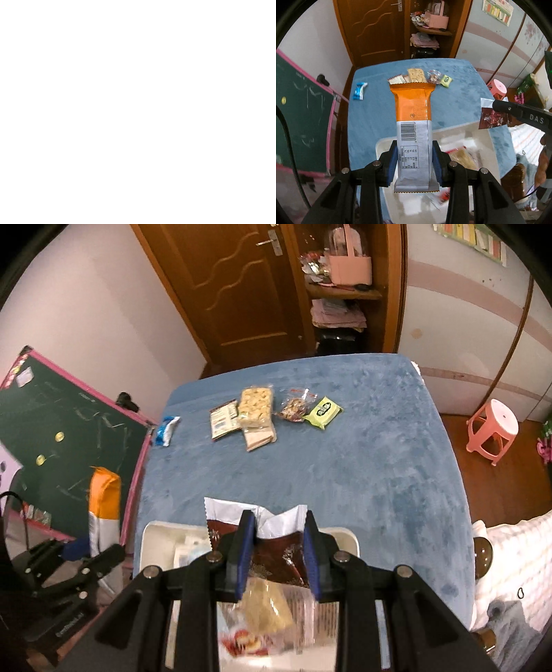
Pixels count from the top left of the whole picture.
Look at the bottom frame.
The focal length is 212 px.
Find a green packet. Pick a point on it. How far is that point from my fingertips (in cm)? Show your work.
Where the fingertips would meet: at (278, 519), depth ≈ 12.9 cm
Green packet: at (324, 412), depth ≈ 38.2 cm
Ahead = object depth - fingertip depth = 38.2 - 12.9 = 25.3 cm
Right of the fingertips ≈ 8.9 cm
Down from the fingertips ≈ -12.9 cm
Straight-line distance = sqrt(ahead^2 + right^2 + down^2) = sqrt(25.3^2 + 8.9^2 + (-12.9)^2) = 29.8 cm
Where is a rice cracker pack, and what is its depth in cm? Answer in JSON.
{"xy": [255, 407], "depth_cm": 38.6}
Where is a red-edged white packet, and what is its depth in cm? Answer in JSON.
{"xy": [224, 422], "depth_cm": 42.9}
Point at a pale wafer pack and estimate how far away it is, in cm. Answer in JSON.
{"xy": [265, 607], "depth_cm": 20.3}
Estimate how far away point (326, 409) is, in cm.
38.4
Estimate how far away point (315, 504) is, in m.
0.33
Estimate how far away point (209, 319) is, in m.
1.25
